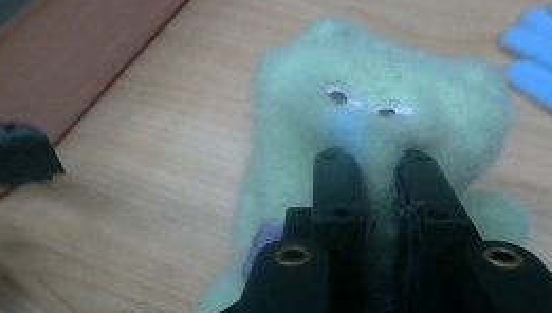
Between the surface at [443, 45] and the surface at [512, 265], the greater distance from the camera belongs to the surface at [443, 45].
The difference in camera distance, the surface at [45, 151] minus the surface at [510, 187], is -4 centimeters.
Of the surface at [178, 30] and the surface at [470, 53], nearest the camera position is the surface at [470, 53].
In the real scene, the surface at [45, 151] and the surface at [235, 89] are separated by 13 centimeters, point to point.
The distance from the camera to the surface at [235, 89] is 28 centimeters.
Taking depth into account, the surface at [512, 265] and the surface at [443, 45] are 23 centimeters apart.
